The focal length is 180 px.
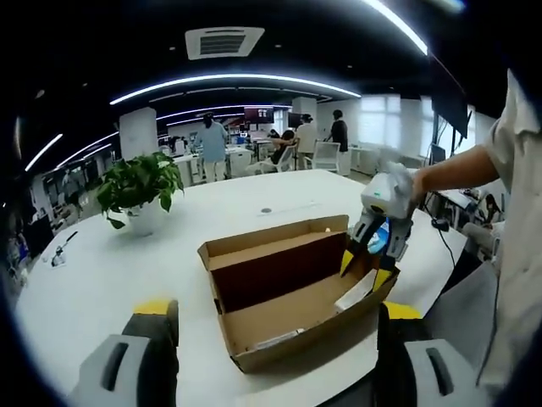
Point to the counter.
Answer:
[102, 280]

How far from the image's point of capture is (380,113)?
372.3 cm

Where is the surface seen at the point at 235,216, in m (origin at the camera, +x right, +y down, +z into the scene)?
(-0.160, -0.017, 0.644)

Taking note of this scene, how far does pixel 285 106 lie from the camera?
18.502ft

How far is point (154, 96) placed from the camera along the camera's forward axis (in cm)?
304.8

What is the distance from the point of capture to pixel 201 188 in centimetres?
98.3

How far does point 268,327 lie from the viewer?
0.865ft

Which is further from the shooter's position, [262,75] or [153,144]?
[153,144]

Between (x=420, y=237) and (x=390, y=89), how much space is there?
507.2cm

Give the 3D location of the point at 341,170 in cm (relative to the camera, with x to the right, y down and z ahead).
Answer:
(142.0, -116.7, 377.4)

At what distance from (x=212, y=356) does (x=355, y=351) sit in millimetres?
227

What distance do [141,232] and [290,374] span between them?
0.649m

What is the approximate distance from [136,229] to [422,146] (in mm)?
5038

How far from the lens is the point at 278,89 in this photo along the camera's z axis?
169.24 inches

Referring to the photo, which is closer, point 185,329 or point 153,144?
point 185,329

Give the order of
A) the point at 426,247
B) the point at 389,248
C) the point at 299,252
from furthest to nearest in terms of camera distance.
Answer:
the point at 426,247, the point at 299,252, the point at 389,248

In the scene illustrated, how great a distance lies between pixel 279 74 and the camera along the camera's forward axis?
10.451 feet

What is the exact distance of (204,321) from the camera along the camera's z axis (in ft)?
0.880
